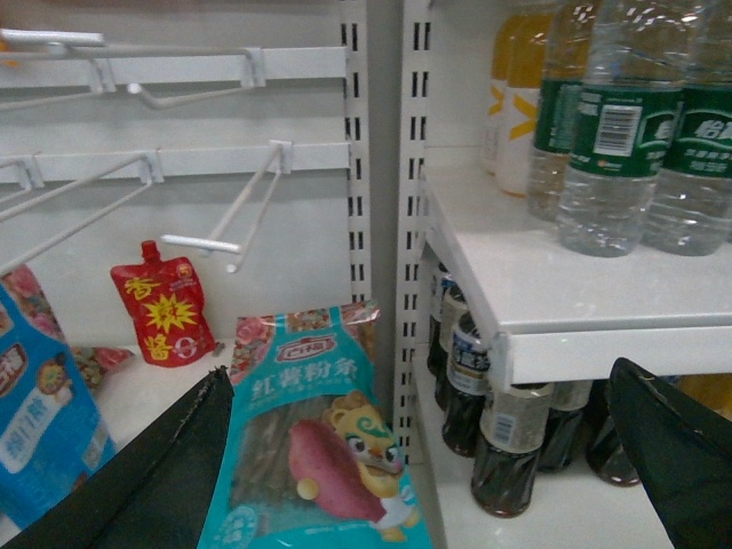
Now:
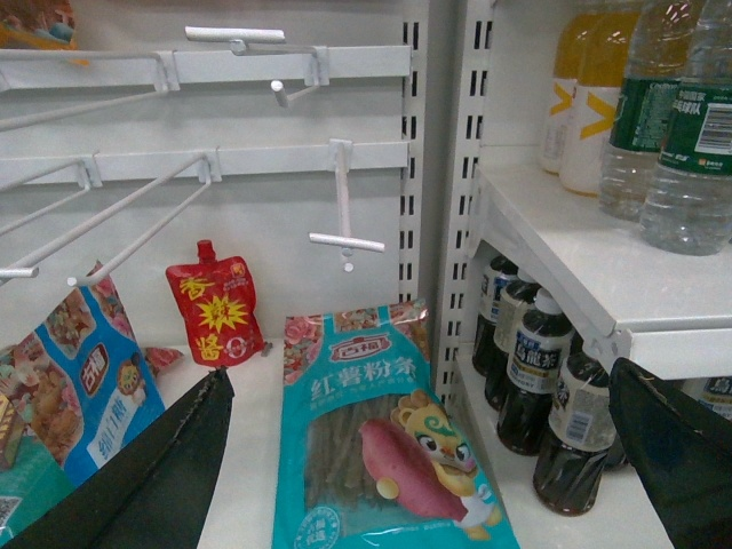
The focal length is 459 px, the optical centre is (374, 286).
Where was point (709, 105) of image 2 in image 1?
[604, 107]
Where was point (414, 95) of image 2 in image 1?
[356, 96]
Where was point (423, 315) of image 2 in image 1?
[375, 316]
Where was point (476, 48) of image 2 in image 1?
[415, 49]
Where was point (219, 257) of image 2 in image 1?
[164, 258]
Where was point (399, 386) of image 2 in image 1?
[337, 386]
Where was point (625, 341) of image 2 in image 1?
[505, 343]
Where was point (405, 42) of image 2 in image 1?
[344, 44]
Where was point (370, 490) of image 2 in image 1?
[292, 490]
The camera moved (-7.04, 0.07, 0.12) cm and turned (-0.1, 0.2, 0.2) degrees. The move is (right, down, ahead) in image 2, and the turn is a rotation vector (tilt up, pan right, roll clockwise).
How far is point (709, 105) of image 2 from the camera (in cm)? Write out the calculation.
In image 1: (604, 107)
Lens distortion: small
Without the rotation = (604, 107) rotated by (0.1, -0.2, -0.2) degrees = (602, 106)
Shift in x = 602 − 709 = -107 px
Pixels from centre = 602 − 374 = 228 px
Depth = (focal length × move right − pixels from centre × move ahead) / shift = (459 × (-7.04) − 228 × 0.12) / (-107) = (-3231.36 − 27.36) / (-107) = -3258.72 / (-107) = 30.5 cm
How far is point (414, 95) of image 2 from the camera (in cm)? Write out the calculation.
In image 1: (356, 96)
Lens distortion: small
Without the rotation = (356, 96) rotated by (0.1, -0.2, -0.2) degrees = (354, 95)
Shift in x = 354 − 414 = -60 px
Pixels from centre = 354 − 374 = -20 px
Depth = (focal length × move right − pixels from centre × move ahead) / shift = (459 × (-7.04) − (-20) × 0.12) / (-60) = (-3231.36 − (-2.4)) / (-60) = -3228.96 / (-60) = 53.8 cm
